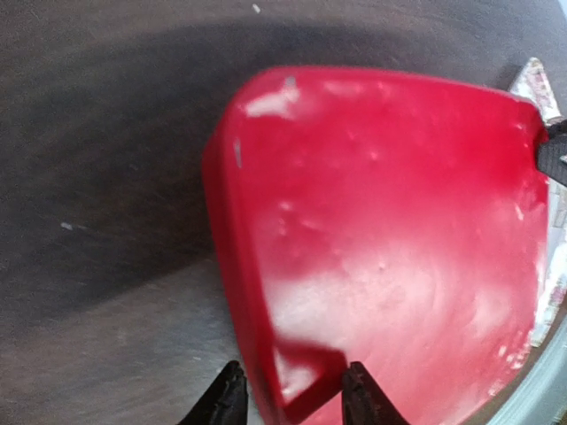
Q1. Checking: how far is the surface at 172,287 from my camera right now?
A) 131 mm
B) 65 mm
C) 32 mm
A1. A

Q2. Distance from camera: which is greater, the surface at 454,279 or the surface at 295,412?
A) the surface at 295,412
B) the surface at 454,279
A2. B

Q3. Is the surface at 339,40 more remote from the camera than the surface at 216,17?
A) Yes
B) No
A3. A

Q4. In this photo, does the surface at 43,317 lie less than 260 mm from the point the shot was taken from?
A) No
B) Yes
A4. B

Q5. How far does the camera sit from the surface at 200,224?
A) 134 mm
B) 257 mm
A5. A

